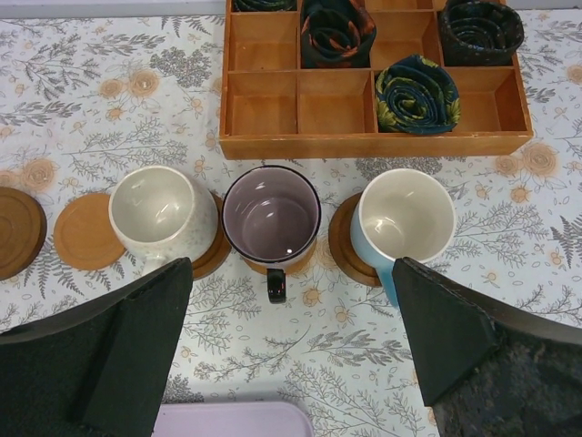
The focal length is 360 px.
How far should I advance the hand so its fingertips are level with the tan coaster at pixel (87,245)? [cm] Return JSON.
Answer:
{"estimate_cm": 15.3}
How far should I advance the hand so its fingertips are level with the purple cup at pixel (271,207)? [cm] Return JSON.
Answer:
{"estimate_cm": 18.5}
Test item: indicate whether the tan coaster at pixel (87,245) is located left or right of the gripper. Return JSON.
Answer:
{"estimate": "left"}
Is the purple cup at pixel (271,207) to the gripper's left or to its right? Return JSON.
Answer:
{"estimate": "left"}
